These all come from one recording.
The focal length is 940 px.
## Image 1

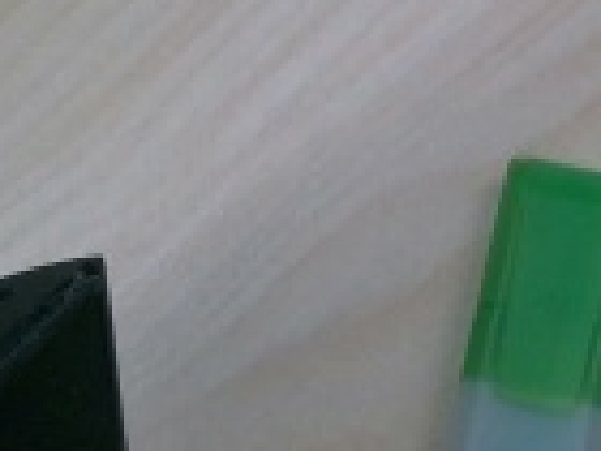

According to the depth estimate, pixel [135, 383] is 16.5 cm from the camera.
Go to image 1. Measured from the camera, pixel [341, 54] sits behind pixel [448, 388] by 2.5 cm.
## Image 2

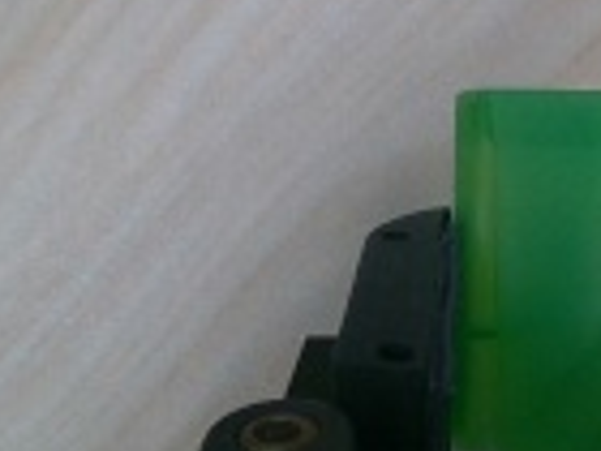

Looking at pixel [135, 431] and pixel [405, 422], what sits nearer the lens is pixel [405, 422].
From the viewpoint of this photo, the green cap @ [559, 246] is 8.9 cm away.
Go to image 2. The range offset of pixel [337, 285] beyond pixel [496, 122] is 4.2 cm.
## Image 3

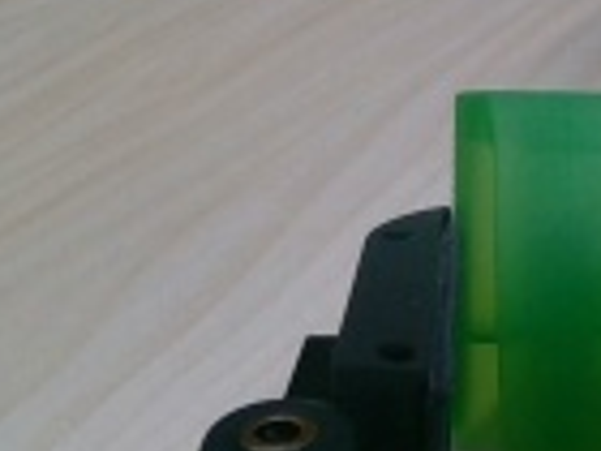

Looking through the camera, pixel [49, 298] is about 24.6 cm away.
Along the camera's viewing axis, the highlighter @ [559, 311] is 9.2 cm out.
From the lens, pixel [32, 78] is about 29.9 cm away.
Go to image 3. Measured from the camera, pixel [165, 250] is 24.9 cm away.
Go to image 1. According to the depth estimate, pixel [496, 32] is 17.7 cm from the camera.
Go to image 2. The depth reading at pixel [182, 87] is 14.5 cm.
